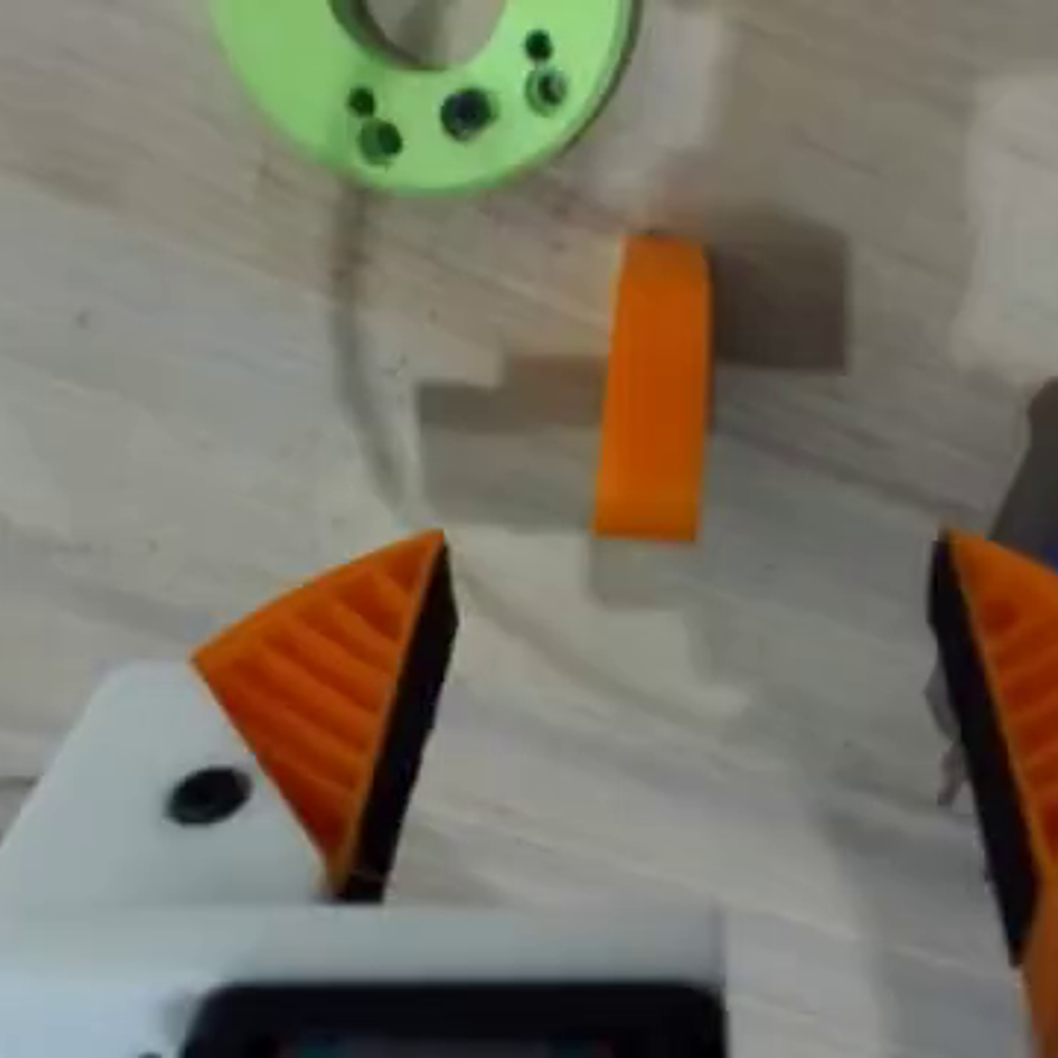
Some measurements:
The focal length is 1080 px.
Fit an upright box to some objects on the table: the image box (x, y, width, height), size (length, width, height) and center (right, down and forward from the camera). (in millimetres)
orange plastic block: [594, 235, 117, 306], [42, 19, 88], [28, -36, 226] mm

